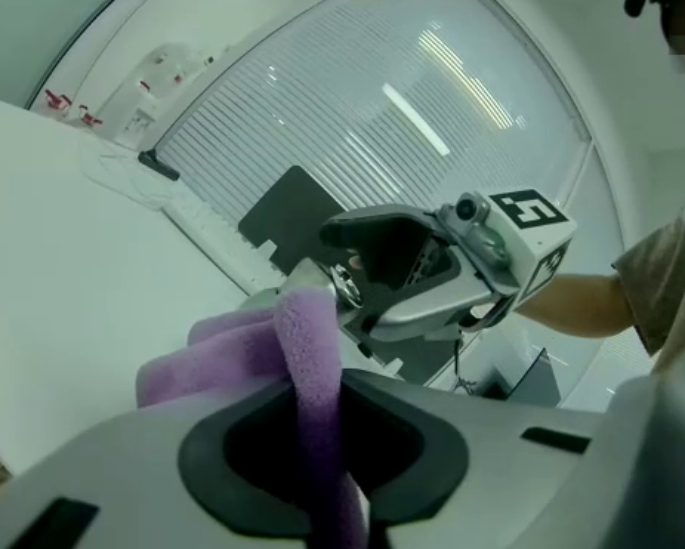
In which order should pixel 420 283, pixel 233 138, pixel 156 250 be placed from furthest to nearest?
pixel 233 138 > pixel 156 250 > pixel 420 283

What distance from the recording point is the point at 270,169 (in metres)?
0.57

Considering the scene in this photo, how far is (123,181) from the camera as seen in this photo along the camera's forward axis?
243mm

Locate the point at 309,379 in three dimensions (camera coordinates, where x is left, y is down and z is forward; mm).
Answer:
(12, 42, 85)

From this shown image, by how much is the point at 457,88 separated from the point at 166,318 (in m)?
1.03

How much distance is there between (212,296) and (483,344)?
0.95 meters

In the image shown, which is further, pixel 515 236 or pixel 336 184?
pixel 336 184

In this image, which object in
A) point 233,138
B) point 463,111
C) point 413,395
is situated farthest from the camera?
point 463,111

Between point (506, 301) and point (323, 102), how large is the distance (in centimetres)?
69.0

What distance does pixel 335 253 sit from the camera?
1.981ft

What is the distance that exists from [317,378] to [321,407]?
12 mm

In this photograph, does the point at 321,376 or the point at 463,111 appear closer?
the point at 321,376

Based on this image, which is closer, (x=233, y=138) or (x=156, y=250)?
(x=156, y=250)

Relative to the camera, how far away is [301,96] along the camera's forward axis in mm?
542

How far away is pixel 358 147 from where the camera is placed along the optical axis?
610mm

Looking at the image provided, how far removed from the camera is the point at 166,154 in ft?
1.63

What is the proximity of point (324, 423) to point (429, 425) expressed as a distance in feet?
0.15

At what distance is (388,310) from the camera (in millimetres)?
126

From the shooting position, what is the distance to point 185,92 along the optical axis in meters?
0.44

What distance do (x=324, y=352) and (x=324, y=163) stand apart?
0.62m

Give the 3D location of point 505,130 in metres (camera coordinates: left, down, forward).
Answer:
(-0.651, -0.543, 0.689)

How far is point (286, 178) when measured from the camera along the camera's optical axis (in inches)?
21.24

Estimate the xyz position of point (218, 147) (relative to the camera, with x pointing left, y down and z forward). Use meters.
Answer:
(0.353, -0.371, 0.529)
